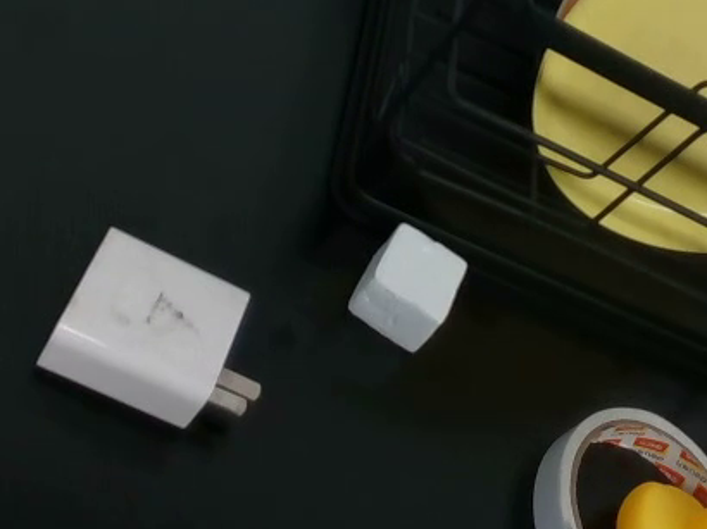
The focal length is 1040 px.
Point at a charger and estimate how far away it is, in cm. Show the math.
Location: (143, 333)
Edges: (73, 295), (259, 386)
Span in pixels = √((259 - 73)² + (386 - 295)²) = 207 px
Real span ≈ 7.2 cm
Depth = focal length · real span / span in pixels = 1040 · 7.2 / 207 = 36.2 cm
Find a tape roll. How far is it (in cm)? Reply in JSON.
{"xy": [638, 431], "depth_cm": 44.8}
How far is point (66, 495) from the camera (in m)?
0.334
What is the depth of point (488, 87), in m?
0.548
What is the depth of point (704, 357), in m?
0.516
